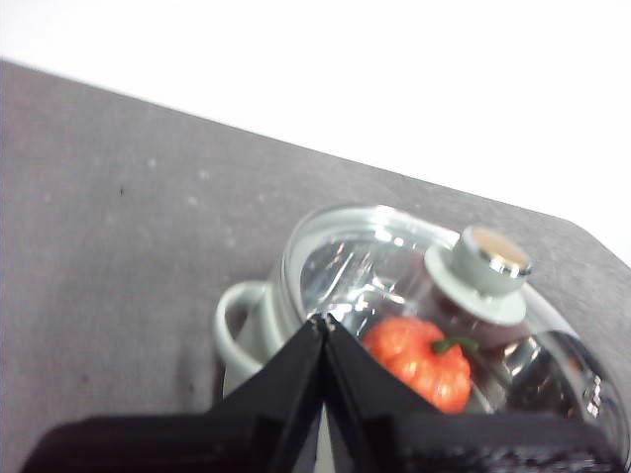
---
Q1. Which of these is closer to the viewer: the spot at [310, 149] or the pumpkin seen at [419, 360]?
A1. the pumpkin seen at [419, 360]

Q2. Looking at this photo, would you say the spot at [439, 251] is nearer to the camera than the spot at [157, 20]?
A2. yes

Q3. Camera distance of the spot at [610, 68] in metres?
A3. approximately 0.913 m

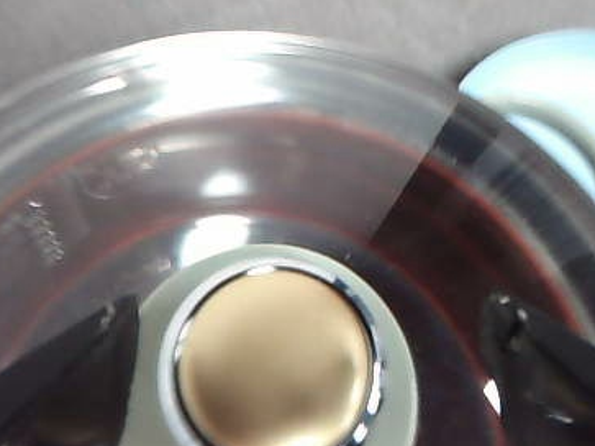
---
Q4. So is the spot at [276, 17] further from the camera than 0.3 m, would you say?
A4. yes

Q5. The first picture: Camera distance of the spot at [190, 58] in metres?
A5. approximately 0.709 m

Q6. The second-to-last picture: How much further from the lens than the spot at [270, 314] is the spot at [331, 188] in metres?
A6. approximately 0.479 m

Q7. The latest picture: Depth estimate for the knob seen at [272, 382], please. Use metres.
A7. approximately 0.152 m

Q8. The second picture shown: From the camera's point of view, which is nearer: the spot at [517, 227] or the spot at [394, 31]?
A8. the spot at [517, 227]

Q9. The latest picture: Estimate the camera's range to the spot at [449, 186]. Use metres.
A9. approximately 0.259 m

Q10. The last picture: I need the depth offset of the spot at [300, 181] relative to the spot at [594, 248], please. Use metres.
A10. approximately 0.044 m

